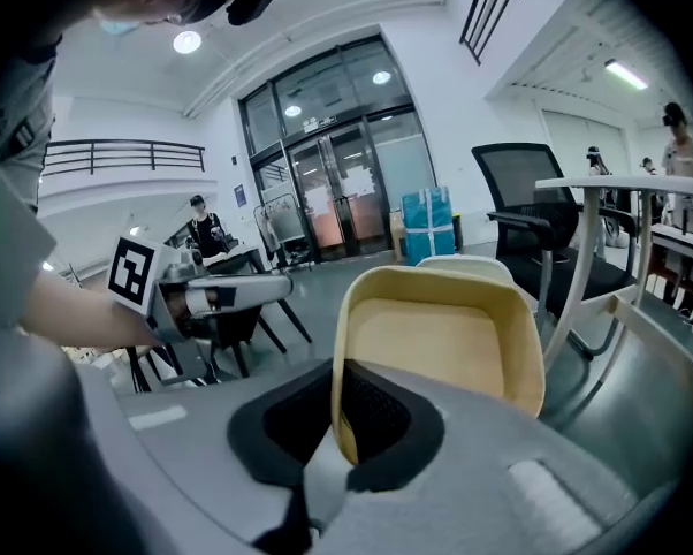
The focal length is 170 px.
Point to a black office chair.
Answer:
[527,205]

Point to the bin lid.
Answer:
(480, 263)

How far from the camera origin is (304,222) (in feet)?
10.76

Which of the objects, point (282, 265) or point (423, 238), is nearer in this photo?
point (423, 238)

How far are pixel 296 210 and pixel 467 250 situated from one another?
9.795 ft

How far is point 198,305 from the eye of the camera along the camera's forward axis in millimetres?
139

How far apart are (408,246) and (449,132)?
1972 mm

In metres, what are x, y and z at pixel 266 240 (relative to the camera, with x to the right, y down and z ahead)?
(-1.611, -0.755, 3.286)

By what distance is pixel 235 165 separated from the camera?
2.96 metres

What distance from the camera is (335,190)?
2982 millimetres

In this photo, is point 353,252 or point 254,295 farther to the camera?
point 353,252

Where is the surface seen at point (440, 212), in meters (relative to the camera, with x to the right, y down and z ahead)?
(0.991, -0.683, 1.657)

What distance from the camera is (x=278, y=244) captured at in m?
3.39

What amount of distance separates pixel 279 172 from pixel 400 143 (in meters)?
2.40

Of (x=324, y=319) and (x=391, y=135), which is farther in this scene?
(x=391, y=135)

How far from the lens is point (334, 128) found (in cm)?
253.3

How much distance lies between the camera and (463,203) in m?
2.25

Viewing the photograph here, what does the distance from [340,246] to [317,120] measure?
2.51 m

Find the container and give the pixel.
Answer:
(441,331)

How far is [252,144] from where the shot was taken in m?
3.02
